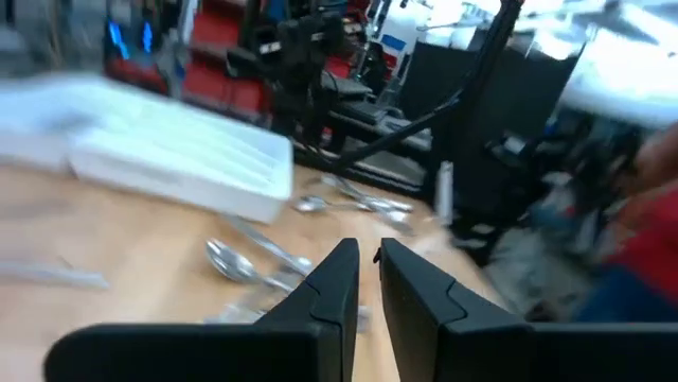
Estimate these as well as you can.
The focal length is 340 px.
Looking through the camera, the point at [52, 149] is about 0.390 m away.
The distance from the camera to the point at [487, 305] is 0.064 m.
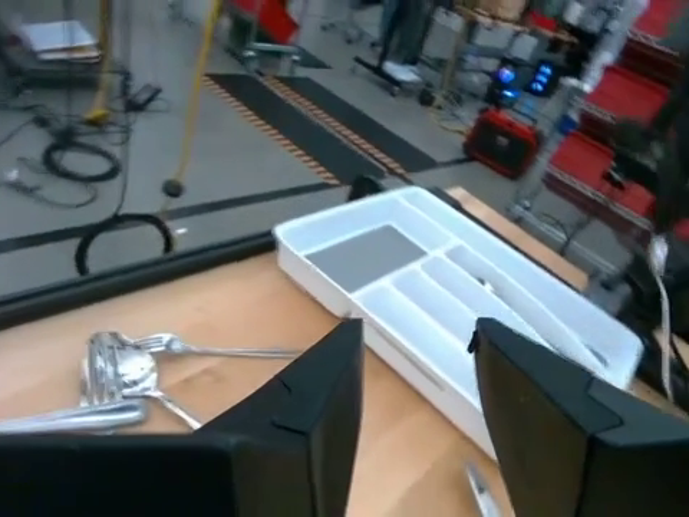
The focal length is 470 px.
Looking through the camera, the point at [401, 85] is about 4.367 m away.
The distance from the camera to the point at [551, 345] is 0.582 m.
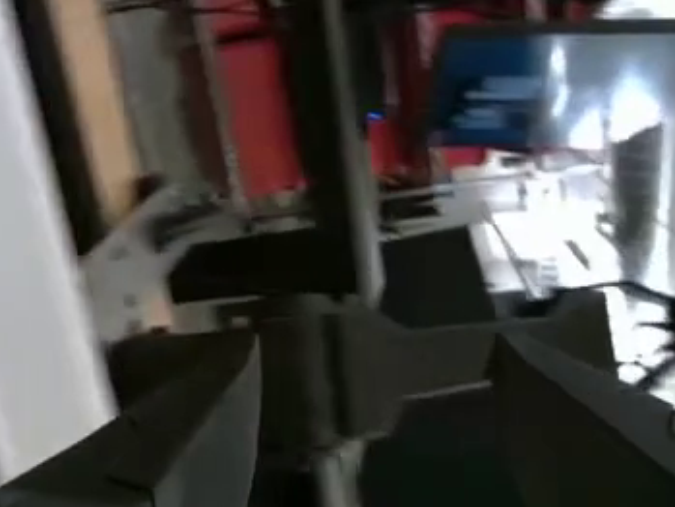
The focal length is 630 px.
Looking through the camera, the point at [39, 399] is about 0.252 m away.
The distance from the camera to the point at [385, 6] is 0.876 m.
